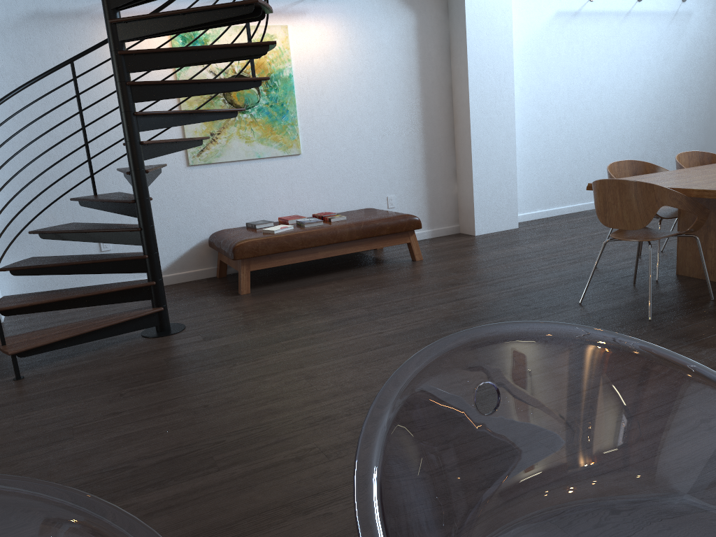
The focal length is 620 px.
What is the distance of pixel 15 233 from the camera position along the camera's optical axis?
514 cm

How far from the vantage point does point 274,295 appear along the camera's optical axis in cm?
504

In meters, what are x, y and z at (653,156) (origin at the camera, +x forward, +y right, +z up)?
(8.26, 3.93, 1.49)

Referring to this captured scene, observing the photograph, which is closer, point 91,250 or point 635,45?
point 91,250

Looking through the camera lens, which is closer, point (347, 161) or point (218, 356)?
point (218, 356)

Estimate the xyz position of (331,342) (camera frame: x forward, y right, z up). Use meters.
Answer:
(3.79, -0.16, -0.46)

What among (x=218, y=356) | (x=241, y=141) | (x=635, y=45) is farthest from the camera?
(x=635, y=45)

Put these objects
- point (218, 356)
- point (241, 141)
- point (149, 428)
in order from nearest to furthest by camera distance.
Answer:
point (149, 428) < point (218, 356) < point (241, 141)

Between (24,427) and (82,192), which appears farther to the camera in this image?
(82,192)

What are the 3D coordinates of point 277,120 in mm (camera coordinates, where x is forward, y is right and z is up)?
(5945, -768, 1418)

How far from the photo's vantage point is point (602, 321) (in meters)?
3.74

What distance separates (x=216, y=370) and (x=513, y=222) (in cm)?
450

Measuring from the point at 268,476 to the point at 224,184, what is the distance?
3917 mm

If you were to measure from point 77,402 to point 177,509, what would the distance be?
132 centimetres

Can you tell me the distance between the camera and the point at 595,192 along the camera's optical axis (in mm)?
3940

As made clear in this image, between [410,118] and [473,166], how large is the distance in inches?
33.2

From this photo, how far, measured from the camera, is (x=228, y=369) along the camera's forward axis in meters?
3.50

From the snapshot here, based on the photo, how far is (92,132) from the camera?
5.27 m

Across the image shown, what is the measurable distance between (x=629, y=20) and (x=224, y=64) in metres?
5.17

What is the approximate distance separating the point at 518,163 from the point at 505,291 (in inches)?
125

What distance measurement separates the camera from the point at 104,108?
17.3 feet

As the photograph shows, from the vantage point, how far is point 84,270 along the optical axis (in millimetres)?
4199

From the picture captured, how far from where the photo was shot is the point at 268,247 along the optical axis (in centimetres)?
516
